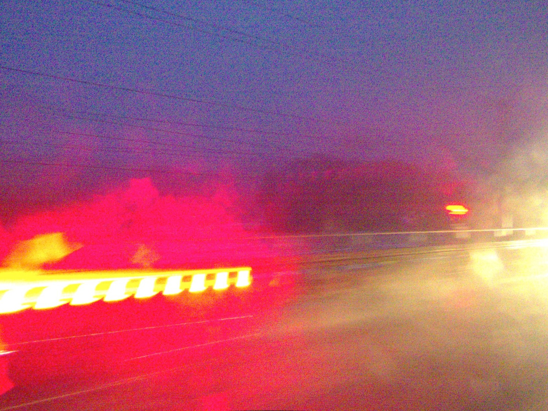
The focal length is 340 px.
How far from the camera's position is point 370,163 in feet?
71.2

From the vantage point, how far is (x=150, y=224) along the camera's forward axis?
2.07 meters

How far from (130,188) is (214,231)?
648 mm

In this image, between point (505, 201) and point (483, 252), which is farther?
point (505, 201)

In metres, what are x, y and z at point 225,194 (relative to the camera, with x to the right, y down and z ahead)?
(-0.38, -0.08, 2.62)

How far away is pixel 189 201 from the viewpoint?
2535 mm

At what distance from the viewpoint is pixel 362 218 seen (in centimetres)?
7971

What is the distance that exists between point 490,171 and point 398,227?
7.27m

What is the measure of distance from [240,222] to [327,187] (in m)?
22.1

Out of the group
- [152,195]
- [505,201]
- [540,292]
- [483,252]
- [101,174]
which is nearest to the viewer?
[101,174]

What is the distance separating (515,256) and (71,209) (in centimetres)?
1320

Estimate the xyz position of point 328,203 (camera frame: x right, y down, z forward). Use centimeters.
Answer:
(393, -11, 2442)

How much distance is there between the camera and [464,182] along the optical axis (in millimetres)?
12644

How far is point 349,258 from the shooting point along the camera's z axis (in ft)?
25.0

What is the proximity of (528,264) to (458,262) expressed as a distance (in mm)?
2256

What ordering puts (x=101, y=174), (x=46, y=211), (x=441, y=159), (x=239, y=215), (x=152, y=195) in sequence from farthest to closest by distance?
(x=441, y=159)
(x=239, y=215)
(x=152, y=195)
(x=101, y=174)
(x=46, y=211)

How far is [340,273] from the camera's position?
8279 millimetres

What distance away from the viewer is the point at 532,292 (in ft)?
21.0

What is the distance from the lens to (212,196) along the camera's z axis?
2.72 m

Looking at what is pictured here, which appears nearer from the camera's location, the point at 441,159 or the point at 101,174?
the point at 101,174

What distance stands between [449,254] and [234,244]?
997 cm

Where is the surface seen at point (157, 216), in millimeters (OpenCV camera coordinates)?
(-785, 69, 2253)

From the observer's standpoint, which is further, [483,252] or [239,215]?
[483,252]
